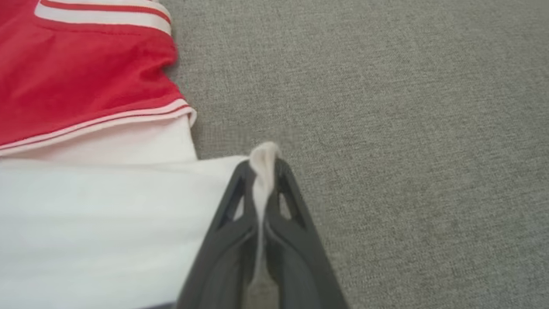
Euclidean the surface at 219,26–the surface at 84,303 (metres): 0.159
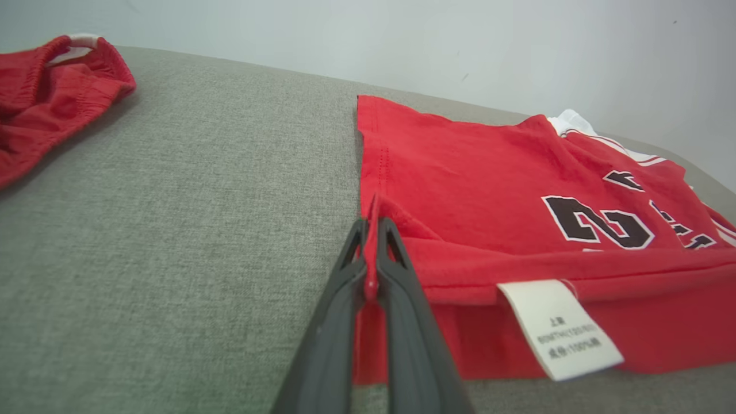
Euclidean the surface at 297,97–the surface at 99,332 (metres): 0.216
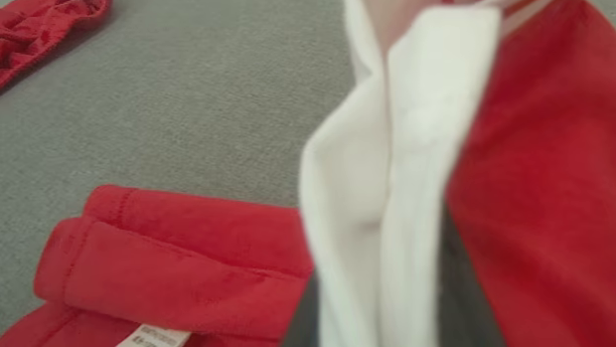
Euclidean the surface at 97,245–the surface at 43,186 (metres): 0.114
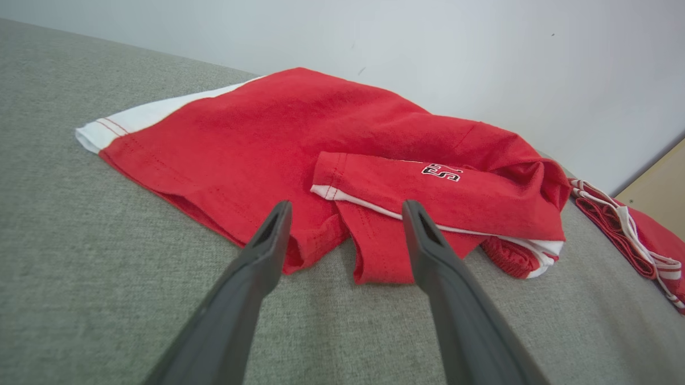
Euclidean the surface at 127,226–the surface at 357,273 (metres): 0.115
